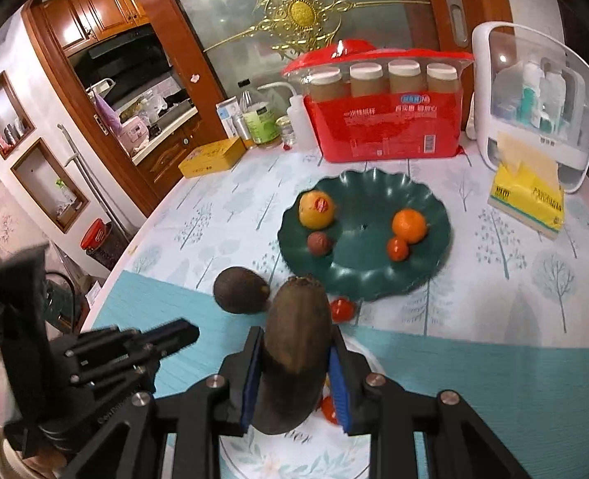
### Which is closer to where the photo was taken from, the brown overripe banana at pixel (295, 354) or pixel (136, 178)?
The brown overripe banana at pixel (295, 354).

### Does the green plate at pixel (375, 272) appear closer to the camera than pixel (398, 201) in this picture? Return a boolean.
True

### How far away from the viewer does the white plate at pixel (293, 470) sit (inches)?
6.8 inches.

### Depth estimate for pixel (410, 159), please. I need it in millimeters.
443 millimeters.

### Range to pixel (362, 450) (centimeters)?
17.2 centimeters.

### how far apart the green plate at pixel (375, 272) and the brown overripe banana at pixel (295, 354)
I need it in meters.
0.225 meters.

